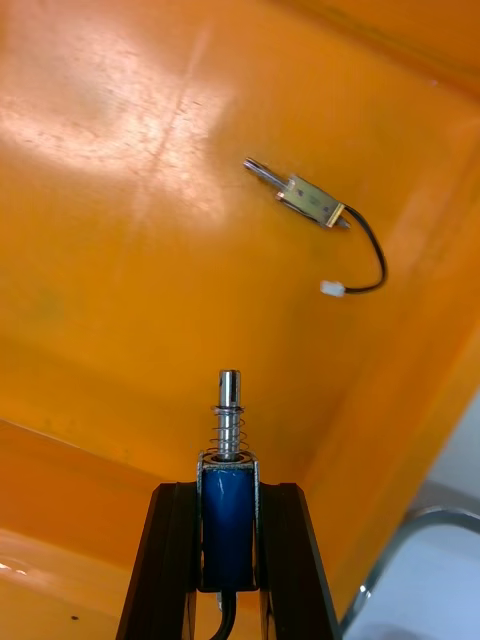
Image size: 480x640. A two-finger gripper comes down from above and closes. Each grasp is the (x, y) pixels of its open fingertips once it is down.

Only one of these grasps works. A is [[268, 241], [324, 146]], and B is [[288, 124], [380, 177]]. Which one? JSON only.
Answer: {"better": "A", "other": "misses"}

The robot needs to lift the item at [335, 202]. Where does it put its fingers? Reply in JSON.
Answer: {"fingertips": [[288, 233], [326, 170]]}

